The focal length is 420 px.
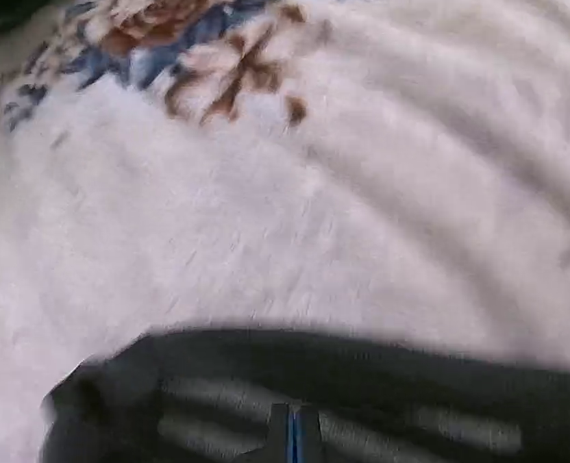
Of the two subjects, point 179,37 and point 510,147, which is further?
point 179,37

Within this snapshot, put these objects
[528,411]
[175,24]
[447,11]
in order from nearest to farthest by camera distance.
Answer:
[528,411] → [447,11] → [175,24]

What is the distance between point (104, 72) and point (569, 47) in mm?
220

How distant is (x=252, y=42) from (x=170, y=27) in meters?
0.054

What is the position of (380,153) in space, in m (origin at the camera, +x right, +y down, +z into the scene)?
(0.033, -0.028, 0.142)

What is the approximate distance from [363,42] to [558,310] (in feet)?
0.393

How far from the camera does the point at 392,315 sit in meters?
0.131

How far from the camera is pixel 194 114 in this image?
17.7cm

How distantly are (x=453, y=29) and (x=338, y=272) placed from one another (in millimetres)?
104

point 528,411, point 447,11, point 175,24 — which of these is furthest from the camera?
point 175,24

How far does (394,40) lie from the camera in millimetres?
148

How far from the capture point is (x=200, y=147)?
0.172m

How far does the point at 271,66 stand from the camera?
0.167 meters

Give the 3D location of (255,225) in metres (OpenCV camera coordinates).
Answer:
(-0.011, -0.002, 0.156)

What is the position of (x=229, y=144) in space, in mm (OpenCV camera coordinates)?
(-22, -36, 167)

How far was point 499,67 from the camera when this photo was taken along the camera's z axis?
0.130m

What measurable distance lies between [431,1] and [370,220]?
0.316 ft

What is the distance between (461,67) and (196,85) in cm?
11.1

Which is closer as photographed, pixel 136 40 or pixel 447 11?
pixel 447 11

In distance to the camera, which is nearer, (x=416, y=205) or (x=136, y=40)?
(x=416, y=205)

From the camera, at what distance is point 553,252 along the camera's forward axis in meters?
0.113

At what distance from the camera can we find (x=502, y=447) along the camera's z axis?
3.86 inches

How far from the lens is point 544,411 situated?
0.320 feet
